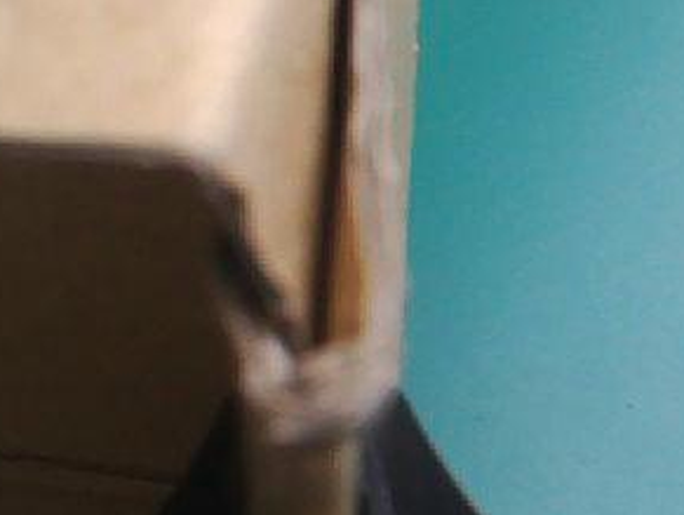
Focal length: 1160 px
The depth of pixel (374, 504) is 96 mm.
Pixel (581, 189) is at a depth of 282 mm.
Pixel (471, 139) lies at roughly 292 mm from the camera.
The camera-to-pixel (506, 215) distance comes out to 279 mm.
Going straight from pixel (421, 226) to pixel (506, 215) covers 20 mm.
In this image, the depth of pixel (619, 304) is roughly 265 mm.
